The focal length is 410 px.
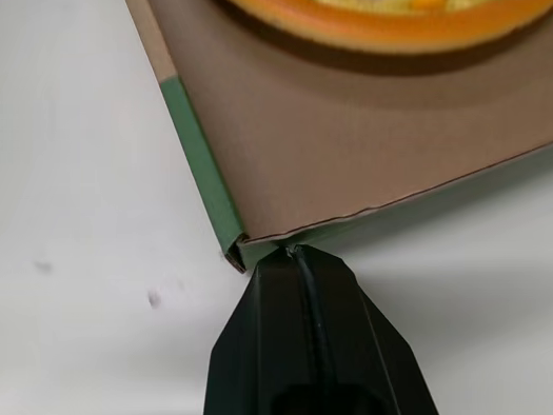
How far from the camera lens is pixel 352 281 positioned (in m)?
0.077

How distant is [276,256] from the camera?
0.297 feet

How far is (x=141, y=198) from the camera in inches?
5.43

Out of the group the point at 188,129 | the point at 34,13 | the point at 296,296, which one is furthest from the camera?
the point at 34,13

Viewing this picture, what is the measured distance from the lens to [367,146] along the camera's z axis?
0.445 ft

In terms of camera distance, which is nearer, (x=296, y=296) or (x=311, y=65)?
(x=296, y=296)

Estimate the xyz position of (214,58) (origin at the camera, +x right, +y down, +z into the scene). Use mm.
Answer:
(-22, -52, 144)

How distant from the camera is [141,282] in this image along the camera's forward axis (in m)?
0.130

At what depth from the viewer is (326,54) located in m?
0.147

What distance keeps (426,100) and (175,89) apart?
0.084 m

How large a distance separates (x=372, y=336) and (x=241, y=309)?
23 mm

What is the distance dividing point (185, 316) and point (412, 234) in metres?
0.077

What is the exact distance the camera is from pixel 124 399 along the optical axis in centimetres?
12.1

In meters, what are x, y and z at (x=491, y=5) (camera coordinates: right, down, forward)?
(0.070, -0.066, 0.136)

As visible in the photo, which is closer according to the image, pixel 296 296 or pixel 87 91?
pixel 296 296

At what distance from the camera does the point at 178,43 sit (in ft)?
0.473

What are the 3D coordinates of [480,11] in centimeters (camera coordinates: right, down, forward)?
(6.6, -6.3, 13.5)

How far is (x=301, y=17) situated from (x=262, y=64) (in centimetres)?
2.1

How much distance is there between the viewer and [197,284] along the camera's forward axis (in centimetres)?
12.9

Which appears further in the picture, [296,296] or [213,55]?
[213,55]

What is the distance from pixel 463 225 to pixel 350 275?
7.5 cm

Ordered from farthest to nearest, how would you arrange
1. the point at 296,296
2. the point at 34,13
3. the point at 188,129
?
the point at 34,13 > the point at 188,129 > the point at 296,296

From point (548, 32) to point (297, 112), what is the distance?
0.097 metres
